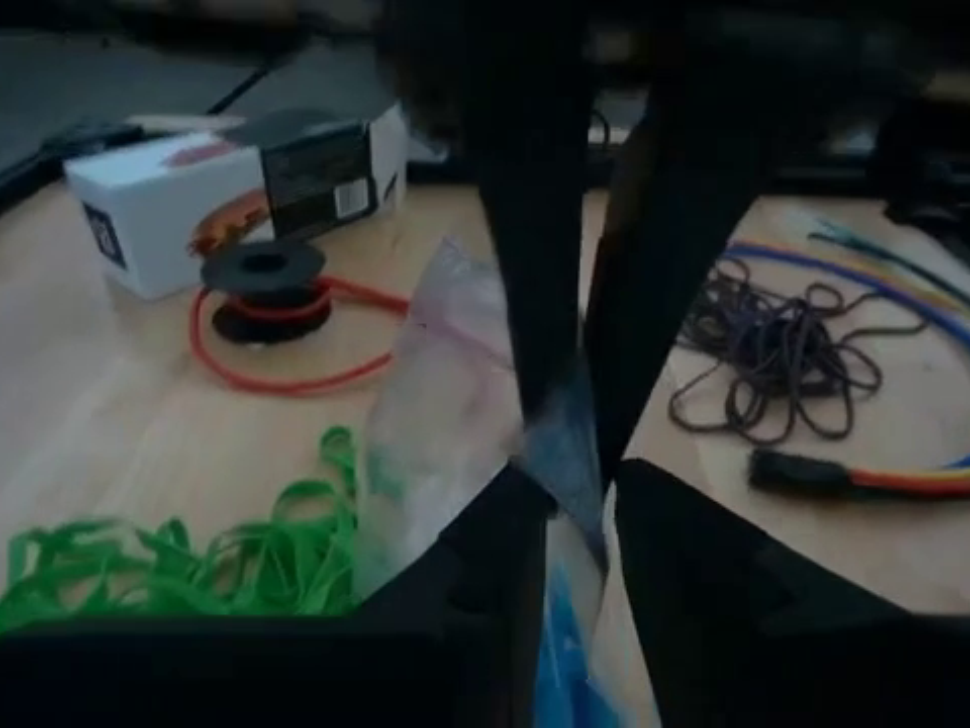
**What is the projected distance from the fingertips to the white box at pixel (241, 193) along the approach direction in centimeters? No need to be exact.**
33 cm

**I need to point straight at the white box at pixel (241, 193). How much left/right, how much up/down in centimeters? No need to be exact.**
19 cm to the left, then 2 cm up

